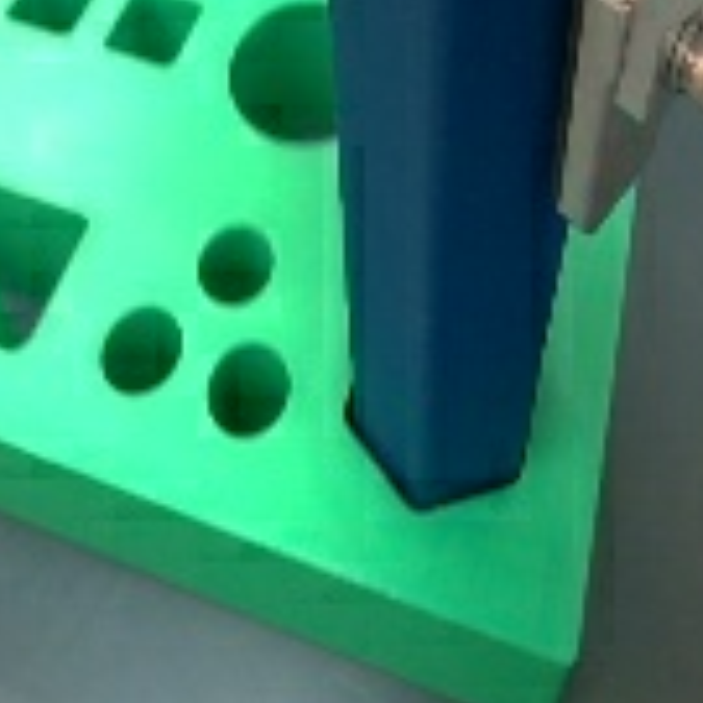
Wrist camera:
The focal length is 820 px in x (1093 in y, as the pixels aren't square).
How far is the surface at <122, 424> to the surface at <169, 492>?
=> 21mm.
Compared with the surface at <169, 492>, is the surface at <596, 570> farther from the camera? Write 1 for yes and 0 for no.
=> 1
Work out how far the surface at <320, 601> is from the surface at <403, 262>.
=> 95mm.
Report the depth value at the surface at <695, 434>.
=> 268mm.
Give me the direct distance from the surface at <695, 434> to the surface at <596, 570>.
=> 52mm.
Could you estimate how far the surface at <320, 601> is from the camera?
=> 223mm.
